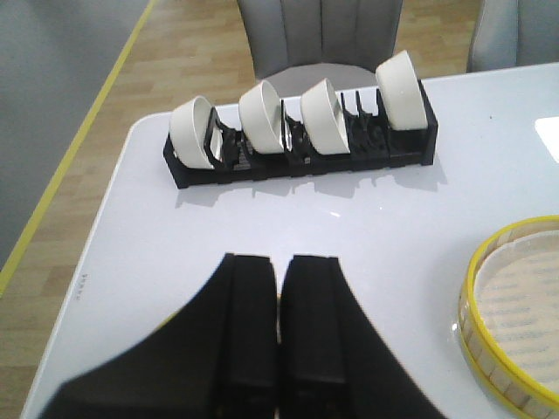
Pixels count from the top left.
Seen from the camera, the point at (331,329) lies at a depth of 8.4 centimeters.
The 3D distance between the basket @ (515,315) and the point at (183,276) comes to 39.7 centimeters.
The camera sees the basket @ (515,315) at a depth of 44.5 centimeters.
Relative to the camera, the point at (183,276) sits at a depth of 58.1 centimeters.
